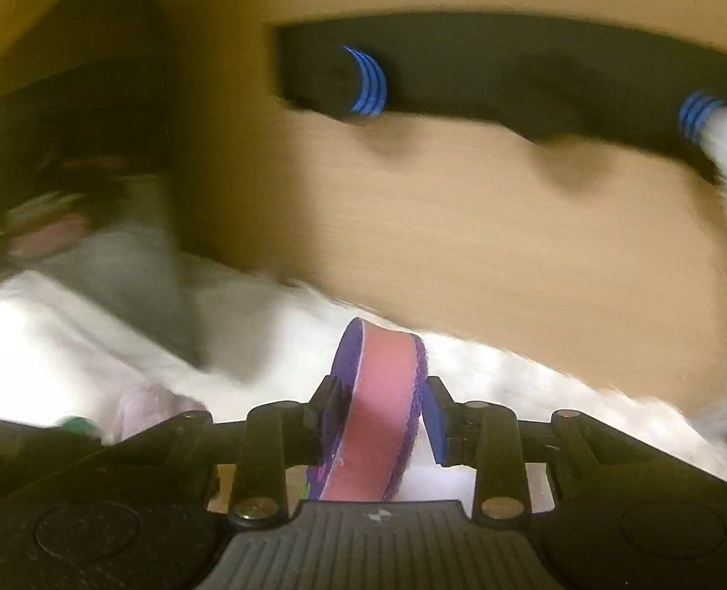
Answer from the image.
3D dist the point at 322,520 to the black wall rack located at 515,77: 26.9 cm
camera-to-black wall rack located at 515,77 distance: 23.2 cm
camera depth of the point at 614,333: 31.5 cm
the point at 270,294 camera range: 44.4 cm
d(the point at 682,392, the point at 614,333): 10.2 cm
